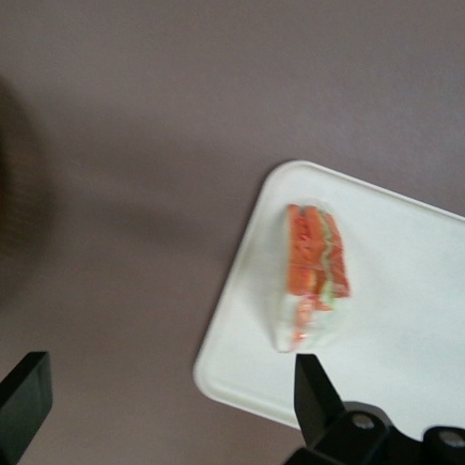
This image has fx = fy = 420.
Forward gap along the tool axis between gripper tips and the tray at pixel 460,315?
0.225 m.

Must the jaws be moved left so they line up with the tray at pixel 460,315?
No.

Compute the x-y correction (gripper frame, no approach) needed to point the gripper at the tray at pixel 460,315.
Right 0.258 m; down 0.074 m.

